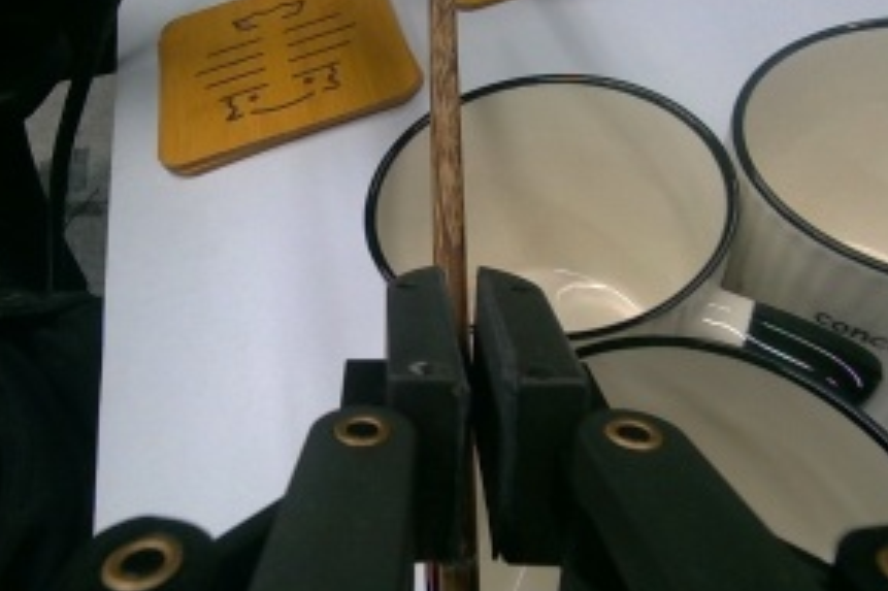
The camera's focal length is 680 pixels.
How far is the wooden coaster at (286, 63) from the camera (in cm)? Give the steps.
Real span ≈ 14.0 cm
Opposite edges: (161, 105), (397, 22)
Span in pixels = √((397 - 161)² + (105 - 22)²) = 250 px
Depth = focal length × real span / span in pixels = 680 × 14.0 / 250 = 38.1 cm
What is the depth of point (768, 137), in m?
0.185
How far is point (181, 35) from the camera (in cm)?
41.2
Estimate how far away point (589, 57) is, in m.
0.334
